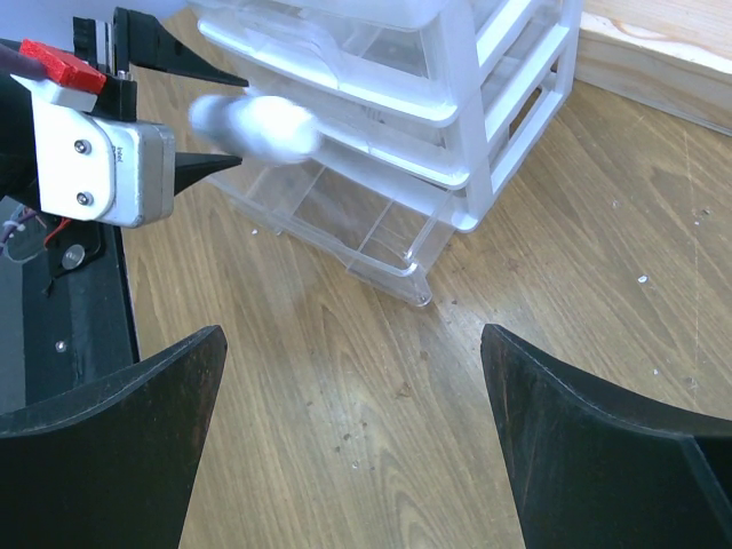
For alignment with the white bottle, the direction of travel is left.
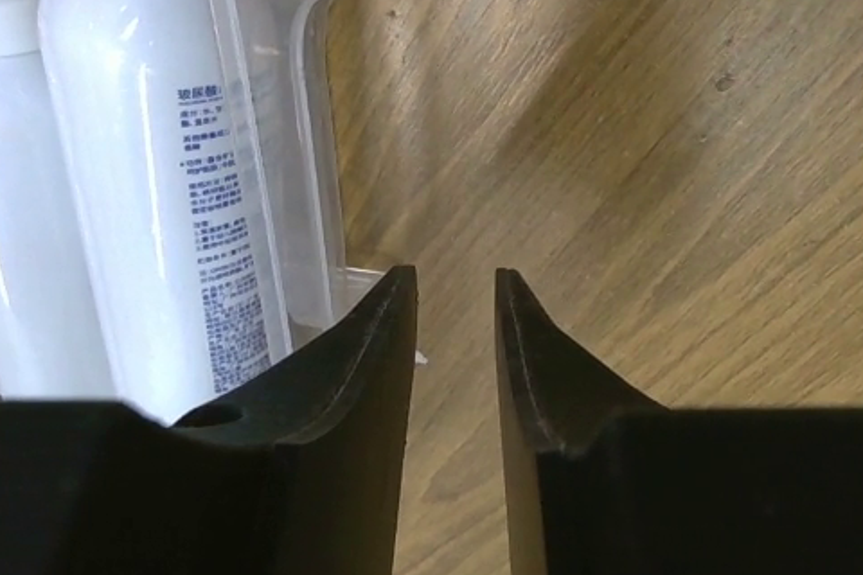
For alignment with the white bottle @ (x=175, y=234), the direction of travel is left.
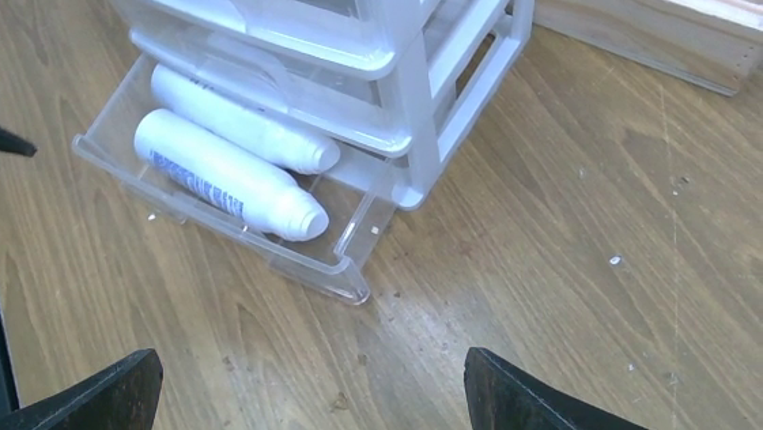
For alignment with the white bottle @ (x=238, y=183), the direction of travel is left.
